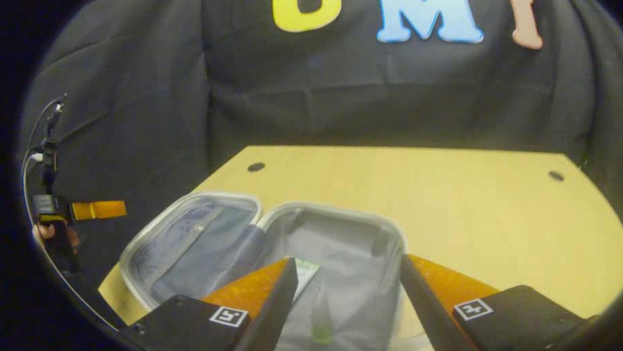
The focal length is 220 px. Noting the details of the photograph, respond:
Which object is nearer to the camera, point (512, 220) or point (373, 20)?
point (512, 220)

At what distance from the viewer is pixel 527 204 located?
0.875 feet

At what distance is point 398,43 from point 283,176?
55.9cm

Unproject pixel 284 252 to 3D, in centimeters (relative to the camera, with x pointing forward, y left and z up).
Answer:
(30.7, 4.3, -13.0)

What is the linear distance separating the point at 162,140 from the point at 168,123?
90mm

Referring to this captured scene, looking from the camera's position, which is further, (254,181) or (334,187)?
(254,181)

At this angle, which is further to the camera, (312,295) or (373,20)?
(373,20)

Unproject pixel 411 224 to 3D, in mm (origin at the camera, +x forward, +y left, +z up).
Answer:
(322, -162, -94)

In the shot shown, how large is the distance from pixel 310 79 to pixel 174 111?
0.55 m

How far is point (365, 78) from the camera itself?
60.8cm

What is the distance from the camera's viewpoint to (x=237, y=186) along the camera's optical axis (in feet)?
1.73

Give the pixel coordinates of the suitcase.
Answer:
(200, 240)

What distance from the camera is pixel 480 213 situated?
0.975ft

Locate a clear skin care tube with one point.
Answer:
[319,315]

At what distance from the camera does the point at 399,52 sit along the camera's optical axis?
0.52 metres

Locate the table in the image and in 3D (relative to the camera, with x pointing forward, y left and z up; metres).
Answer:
[493,215], at (0.281, -0.321, -0.088)

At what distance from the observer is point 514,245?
21.1 centimetres

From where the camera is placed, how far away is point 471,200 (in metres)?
0.33

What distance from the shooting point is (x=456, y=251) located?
24.9cm

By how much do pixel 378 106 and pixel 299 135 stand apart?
1.058ft
